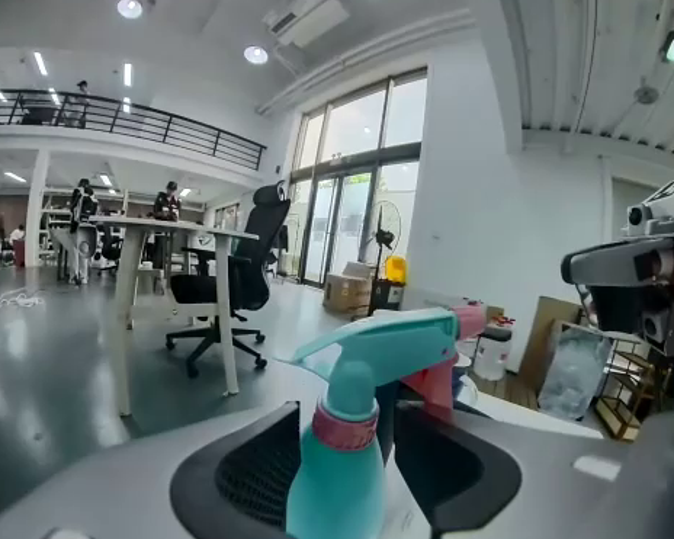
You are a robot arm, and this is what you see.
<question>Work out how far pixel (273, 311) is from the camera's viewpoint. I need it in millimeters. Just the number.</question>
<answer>2461</answer>
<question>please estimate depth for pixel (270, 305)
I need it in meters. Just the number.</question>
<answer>2.690</answer>
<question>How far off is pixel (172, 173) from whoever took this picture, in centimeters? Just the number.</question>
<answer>441.7</answer>
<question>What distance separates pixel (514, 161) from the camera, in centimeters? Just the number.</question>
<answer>202.9</answer>
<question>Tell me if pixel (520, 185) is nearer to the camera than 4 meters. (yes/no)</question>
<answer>Yes.</answer>
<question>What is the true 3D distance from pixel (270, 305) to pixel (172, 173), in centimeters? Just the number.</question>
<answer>447.7</answer>
